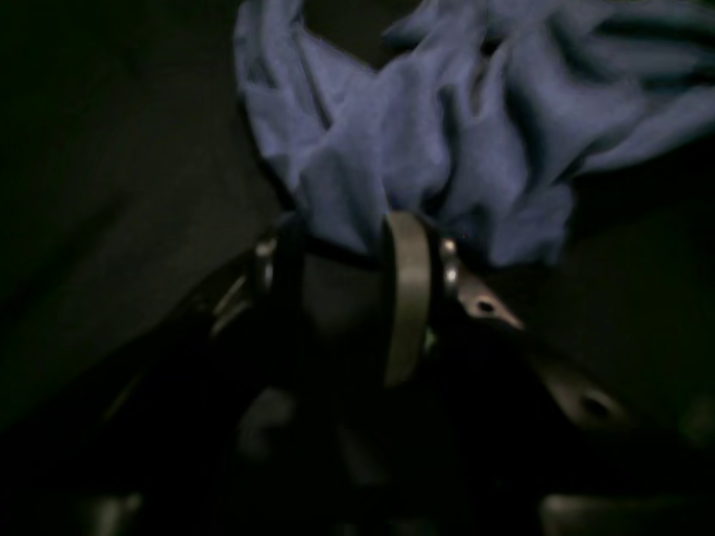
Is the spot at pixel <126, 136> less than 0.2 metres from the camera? no
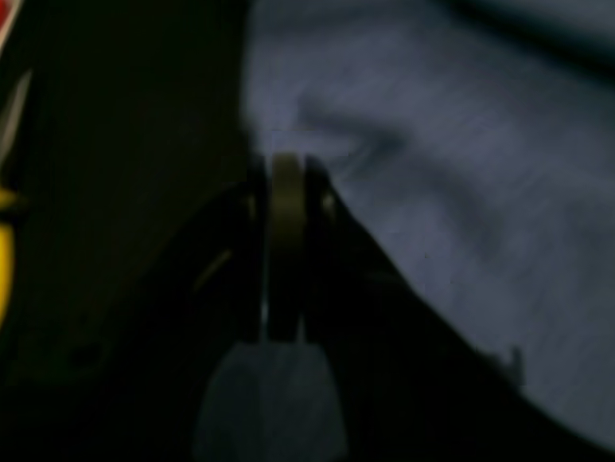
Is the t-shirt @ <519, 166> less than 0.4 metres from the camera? yes
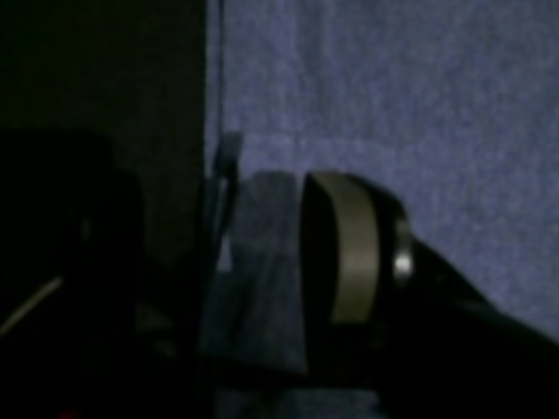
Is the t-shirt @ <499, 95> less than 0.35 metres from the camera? yes
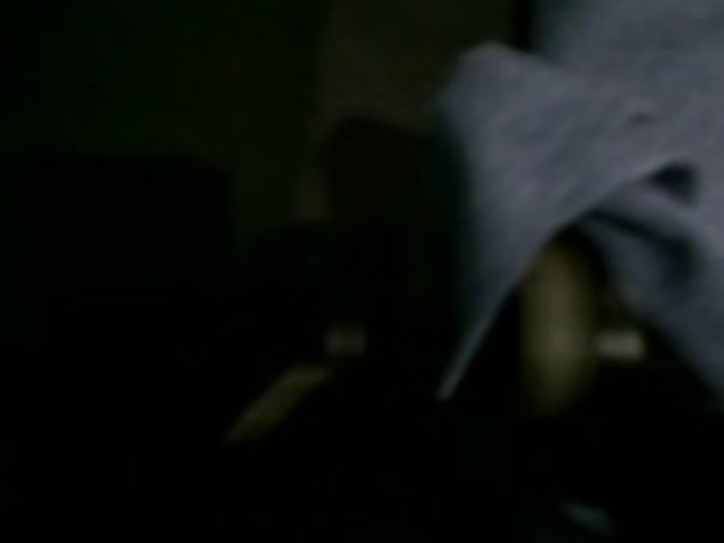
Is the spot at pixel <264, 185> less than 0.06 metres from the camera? no
